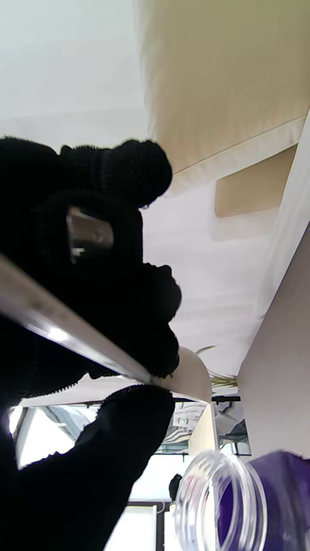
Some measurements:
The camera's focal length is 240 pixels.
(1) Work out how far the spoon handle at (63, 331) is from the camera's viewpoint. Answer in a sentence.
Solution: Seen from the camera, the spoon handle at (63, 331) lies at a depth of 54 mm.
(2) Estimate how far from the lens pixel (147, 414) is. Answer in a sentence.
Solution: Relative to the camera, pixel (147, 414) sits at a depth of 76 mm.
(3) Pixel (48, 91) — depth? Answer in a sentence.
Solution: From where the picture was taken, pixel (48, 91) is about 250 mm away.
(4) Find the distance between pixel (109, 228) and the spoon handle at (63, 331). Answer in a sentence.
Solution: Pixel (109, 228) and the spoon handle at (63, 331) are 28 mm apart.
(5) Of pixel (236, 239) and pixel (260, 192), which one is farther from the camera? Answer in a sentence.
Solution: When pixel (260, 192) and pixel (236, 239) are compared by camera distance, the farther is pixel (236, 239).
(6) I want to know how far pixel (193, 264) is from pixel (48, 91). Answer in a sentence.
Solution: The Euclidean distance from pixel (193, 264) to pixel (48, 91) measures 331 mm.
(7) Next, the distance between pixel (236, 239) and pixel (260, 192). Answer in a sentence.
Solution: In the real scene, pixel (236, 239) and pixel (260, 192) are separated by 89 mm, point to point.
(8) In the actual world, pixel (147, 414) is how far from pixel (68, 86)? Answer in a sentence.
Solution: Pixel (68, 86) lies at a distance from pixel (147, 414) of about 318 mm.
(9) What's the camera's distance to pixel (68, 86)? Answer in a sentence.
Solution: From the viewpoint of this photo, pixel (68, 86) is 249 mm away.
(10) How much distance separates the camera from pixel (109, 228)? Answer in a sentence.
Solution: The range from the camera to pixel (109, 228) is 62 mm.
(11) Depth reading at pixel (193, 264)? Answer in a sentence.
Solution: Seen from the camera, pixel (193, 264) lies at a depth of 462 mm.
